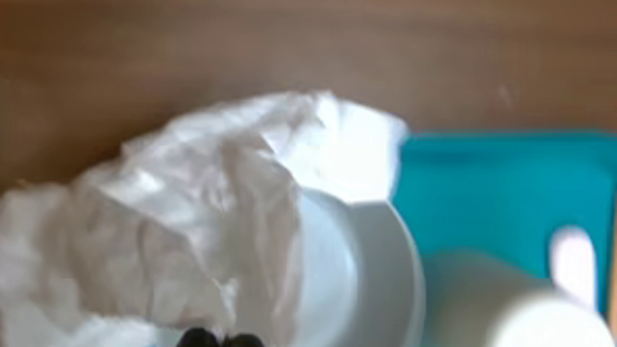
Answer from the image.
### What's the depth to pixel (65, 136)? Report lengths in centimetres.
The camera depth at pixel (65, 136) is 31.9 cm.

### How far would I have to move to get from pixel (464, 345) to pixel (65, 136) in a straight line? Report lengths in centimetres.
The estimated distance from pixel (65, 136) to pixel (464, 345) is 20.4 cm.

### Guess how far pixel (316, 289) is from the lens. Report lengths in centimetres.
From where the picture was taken, pixel (316, 289) is about 34.4 cm away.

### Tell me how far it is between pixel (584, 15) and pixel (605, 167). Report lengths in centimetres.
The segment joining pixel (584, 15) and pixel (605, 167) has a length of 8.3 cm.

### Which has the larger depth value, pixel (464, 345) or pixel (588, 163)?
Looking at pixel (464, 345) and pixel (588, 163), the one further back is pixel (588, 163).

### What distance separates pixel (584, 15) from the camera? Report lengths in centimetres.
The estimated depth of pixel (584, 15) from the camera is 38.1 cm.

### what depth is pixel (335, 325) at
Report lengths in centimetres.
The camera is separated from pixel (335, 325) by 34.3 cm.

